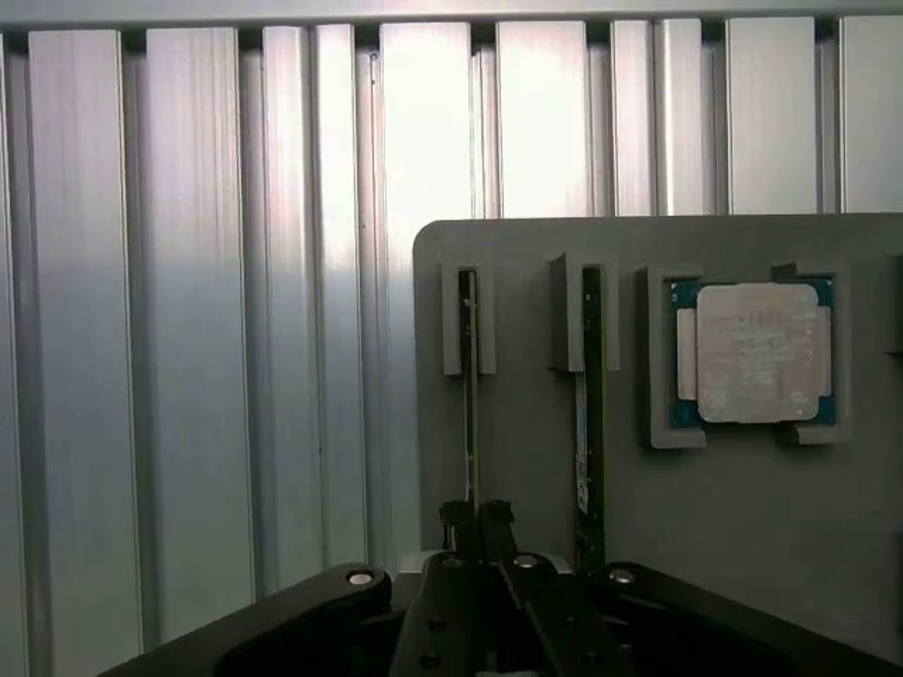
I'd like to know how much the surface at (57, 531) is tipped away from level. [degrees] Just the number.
0
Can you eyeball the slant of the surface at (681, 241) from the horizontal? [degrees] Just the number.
6
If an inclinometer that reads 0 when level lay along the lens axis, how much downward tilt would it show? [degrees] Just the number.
89
